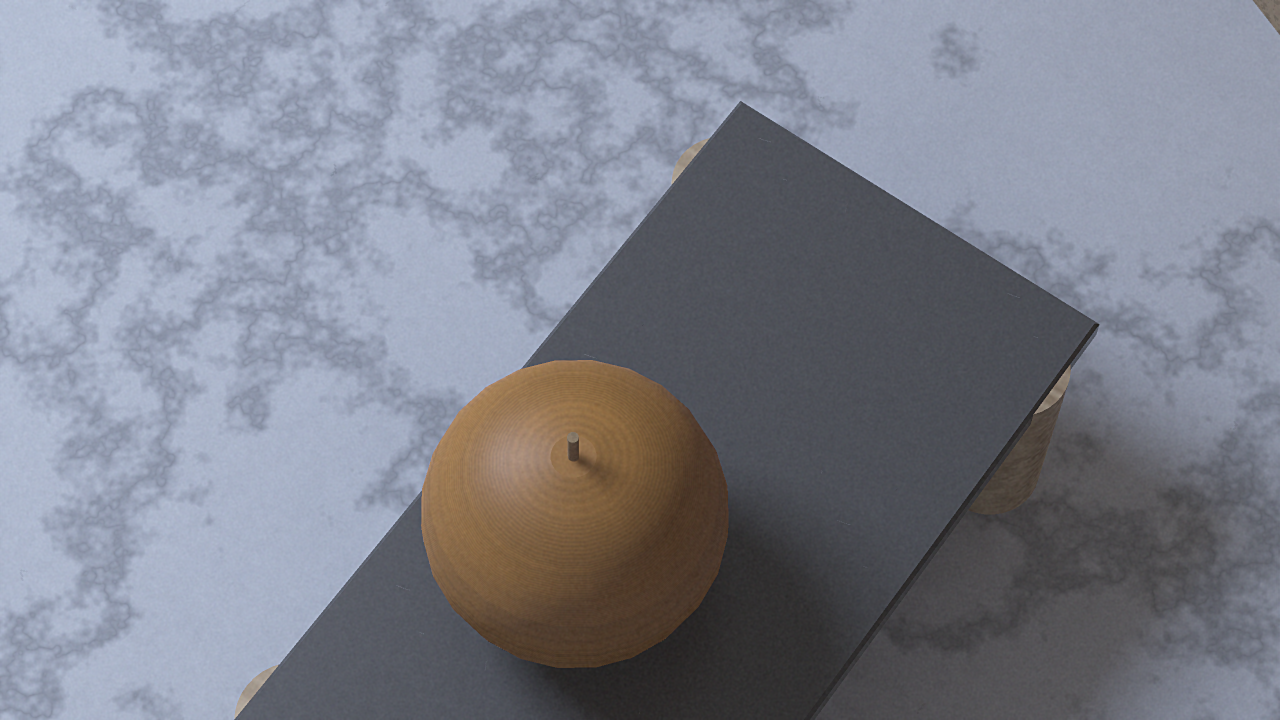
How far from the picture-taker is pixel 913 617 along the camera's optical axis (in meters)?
0.793

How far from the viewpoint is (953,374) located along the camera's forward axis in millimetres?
753

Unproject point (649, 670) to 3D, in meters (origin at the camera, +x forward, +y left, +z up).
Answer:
(0.720, -0.002, -0.072)

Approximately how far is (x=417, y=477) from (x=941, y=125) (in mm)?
177

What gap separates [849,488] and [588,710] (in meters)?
0.084

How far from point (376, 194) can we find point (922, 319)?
16.9 centimetres

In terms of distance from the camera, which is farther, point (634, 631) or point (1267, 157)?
point (1267, 157)

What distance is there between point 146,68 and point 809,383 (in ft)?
0.744

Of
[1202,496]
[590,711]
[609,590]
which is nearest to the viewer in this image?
[609,590]

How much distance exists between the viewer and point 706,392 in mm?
750

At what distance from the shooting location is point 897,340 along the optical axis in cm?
75.7

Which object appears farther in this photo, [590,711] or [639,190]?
[639,190]

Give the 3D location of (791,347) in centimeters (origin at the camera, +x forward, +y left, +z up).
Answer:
(75.6, -3.7, 0.3)

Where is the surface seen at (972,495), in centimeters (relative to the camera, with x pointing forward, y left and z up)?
(74.0, -8.0, -3.2)

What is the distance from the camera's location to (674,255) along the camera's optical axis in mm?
766

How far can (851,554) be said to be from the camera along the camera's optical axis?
2.403 feet

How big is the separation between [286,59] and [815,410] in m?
0.205

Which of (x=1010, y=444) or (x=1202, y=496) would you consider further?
(x=1202, y=496)

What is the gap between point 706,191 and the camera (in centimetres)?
77.4

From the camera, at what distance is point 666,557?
0.675 metres

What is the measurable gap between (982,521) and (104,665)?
229 millimetres

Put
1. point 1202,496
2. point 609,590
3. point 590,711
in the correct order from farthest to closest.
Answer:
1. point 1202,496
2. point 590,711
3. point 609,590

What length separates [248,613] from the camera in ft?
2.597
